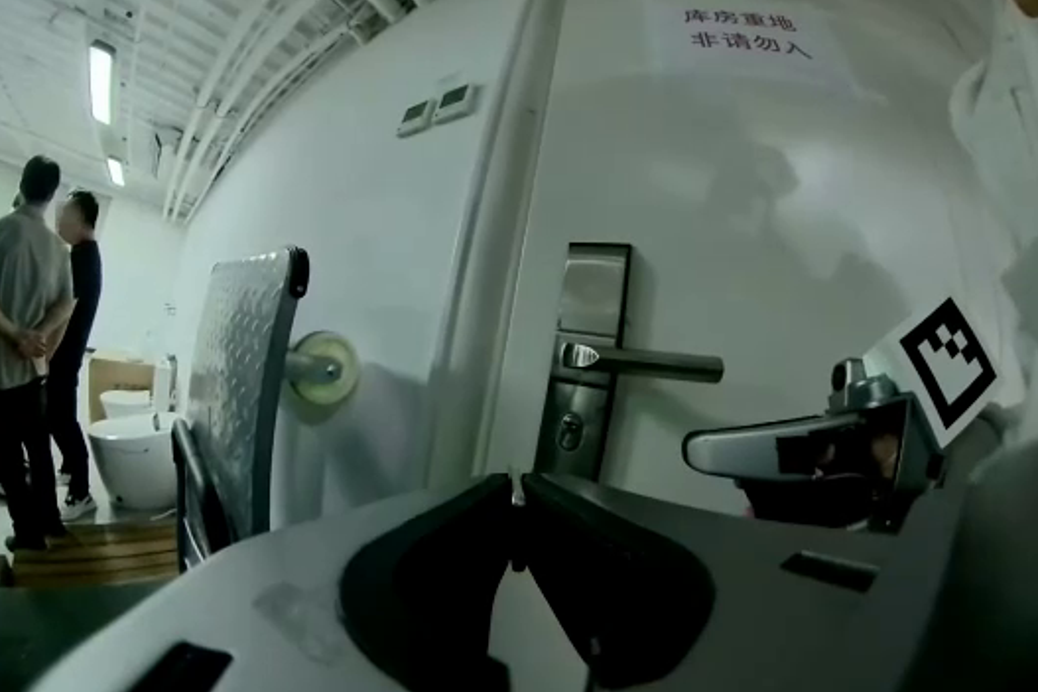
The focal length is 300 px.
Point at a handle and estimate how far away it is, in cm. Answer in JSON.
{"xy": [578, 357], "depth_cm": 24.7}
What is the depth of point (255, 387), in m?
0.32
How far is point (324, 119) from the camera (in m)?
0.86
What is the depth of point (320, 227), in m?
0.68
